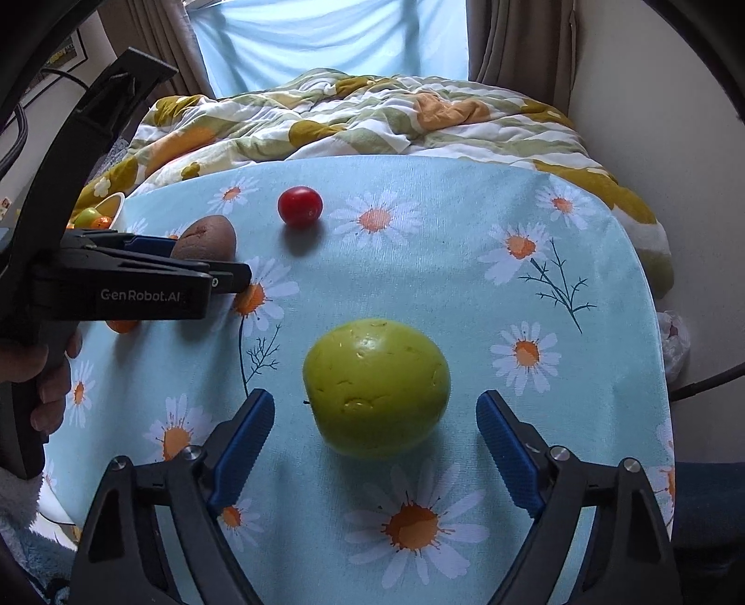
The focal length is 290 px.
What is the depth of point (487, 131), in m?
0.56
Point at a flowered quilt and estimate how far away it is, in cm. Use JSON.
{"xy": [327, 112], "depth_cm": 71.3}
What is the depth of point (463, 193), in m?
0.19
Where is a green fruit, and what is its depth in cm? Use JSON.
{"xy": [376, 379], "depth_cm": 8.5}
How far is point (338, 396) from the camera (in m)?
0.08
